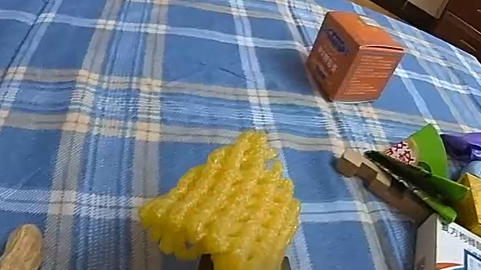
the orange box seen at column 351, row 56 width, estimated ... 0.060 m
